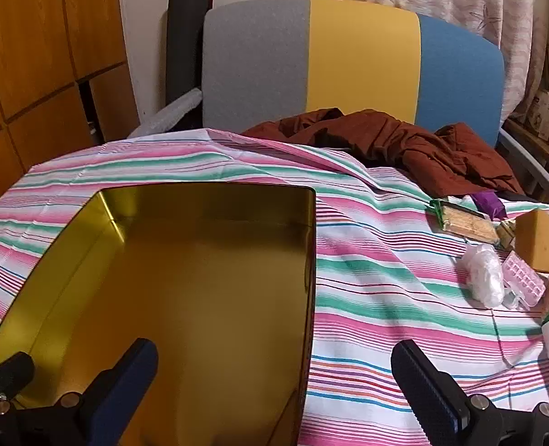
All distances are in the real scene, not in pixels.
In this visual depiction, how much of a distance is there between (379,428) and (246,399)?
100mm

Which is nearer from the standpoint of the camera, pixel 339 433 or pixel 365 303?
pixel 339 433

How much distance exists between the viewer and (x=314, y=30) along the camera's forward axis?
0.77 m

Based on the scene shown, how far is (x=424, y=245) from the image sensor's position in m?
0.29

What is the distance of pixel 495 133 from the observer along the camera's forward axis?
0.79 metres

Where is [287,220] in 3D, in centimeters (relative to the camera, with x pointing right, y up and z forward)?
(1.5, 0.3, 30.6)

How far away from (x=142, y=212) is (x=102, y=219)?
0.06 metres

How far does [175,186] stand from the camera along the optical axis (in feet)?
1.00

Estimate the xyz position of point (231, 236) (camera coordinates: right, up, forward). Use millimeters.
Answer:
(-47, -15, 303)

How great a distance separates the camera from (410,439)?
0.454 feet

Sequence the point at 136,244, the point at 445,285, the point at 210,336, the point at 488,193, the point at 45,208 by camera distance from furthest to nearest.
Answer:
1. the point at 45,208
2. the point at 488,193
3. the point at 136,244
4. the point at 445,285
5. the point at 210,336

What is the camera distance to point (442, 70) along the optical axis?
28.97 inches

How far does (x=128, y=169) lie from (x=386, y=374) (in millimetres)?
486

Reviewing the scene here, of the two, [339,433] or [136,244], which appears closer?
[339,433]

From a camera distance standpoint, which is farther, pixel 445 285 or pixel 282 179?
pixel 282 179

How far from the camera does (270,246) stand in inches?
11.41

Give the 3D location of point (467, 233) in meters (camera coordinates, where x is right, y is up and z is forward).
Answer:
(0.243, -0.005, 0.294)

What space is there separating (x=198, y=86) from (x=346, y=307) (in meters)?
1.05

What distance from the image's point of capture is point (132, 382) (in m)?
0.07

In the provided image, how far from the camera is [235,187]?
0.29m

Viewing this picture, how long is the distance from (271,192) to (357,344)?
0.557 feet

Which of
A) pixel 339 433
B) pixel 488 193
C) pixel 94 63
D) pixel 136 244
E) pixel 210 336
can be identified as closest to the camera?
pixel 339 433

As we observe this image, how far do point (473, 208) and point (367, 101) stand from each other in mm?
640
